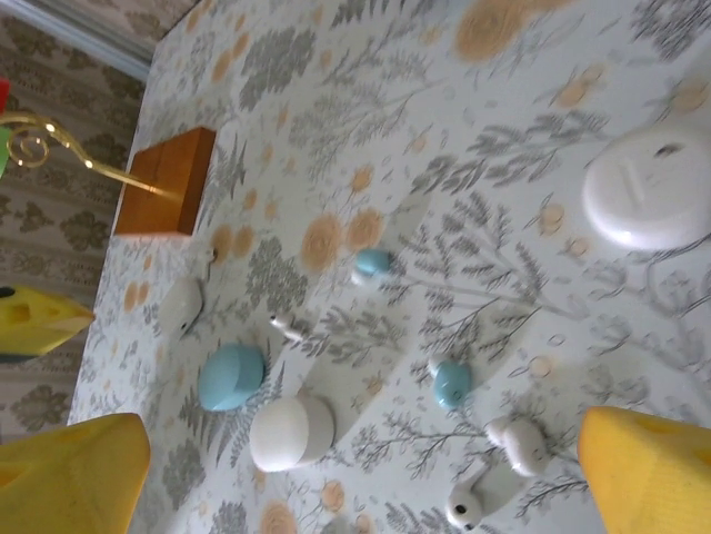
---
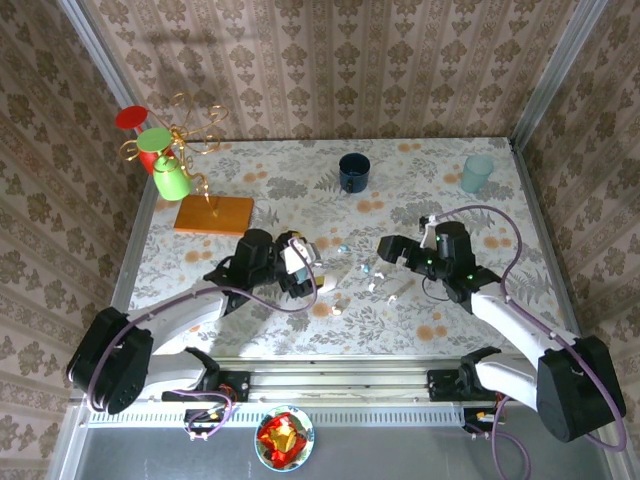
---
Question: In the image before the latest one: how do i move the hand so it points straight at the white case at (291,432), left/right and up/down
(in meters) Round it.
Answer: left by 0.04 m and down by 0.12 m

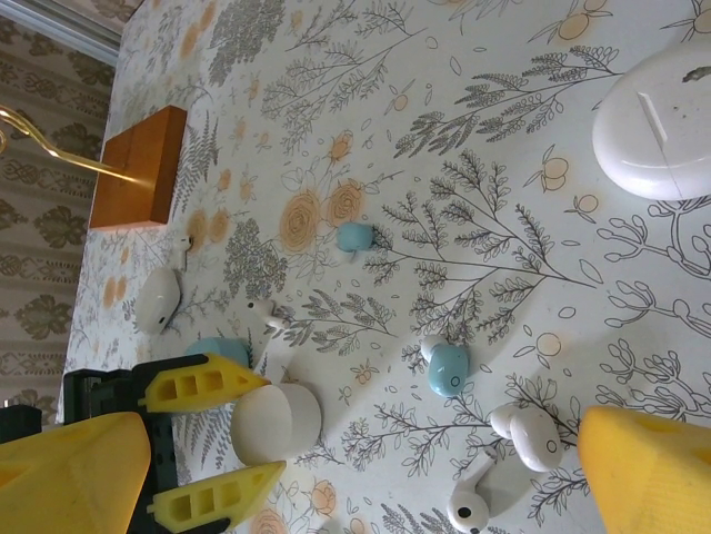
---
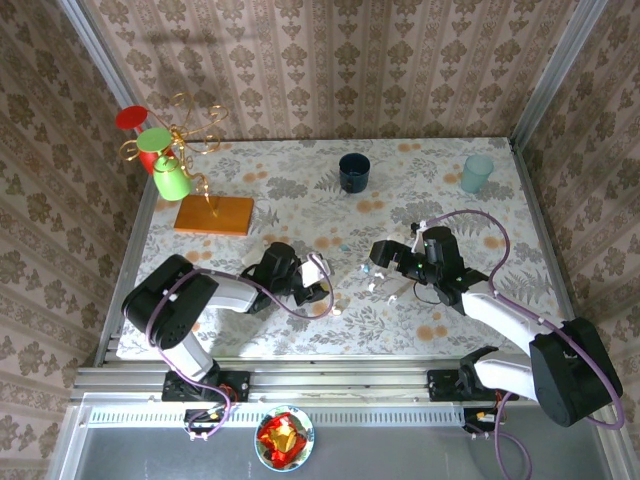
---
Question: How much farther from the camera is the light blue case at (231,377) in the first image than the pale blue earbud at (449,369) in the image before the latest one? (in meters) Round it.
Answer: 0.13 m

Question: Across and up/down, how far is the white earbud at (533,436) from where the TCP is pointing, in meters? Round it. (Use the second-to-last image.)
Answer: right by 0.06 m and down by 0.04 m

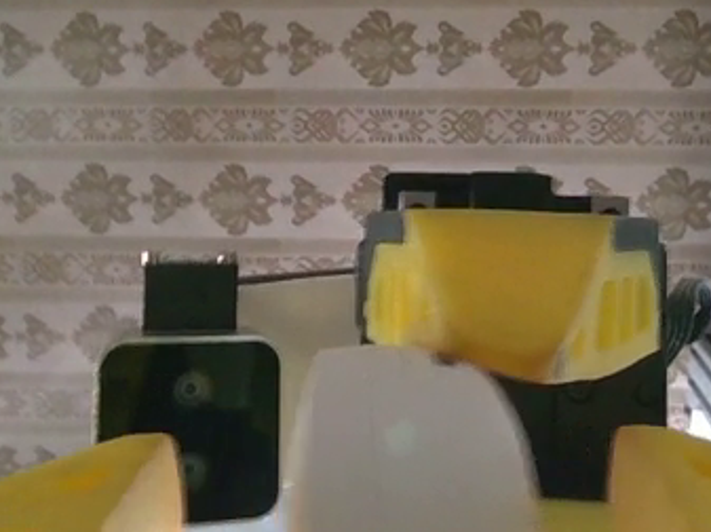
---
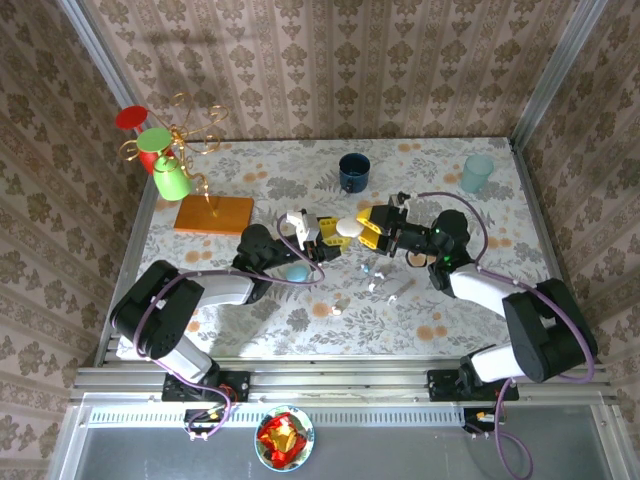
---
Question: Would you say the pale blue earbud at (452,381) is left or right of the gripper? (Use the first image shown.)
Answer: right

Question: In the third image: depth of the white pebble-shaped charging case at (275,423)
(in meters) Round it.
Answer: 0.23 m

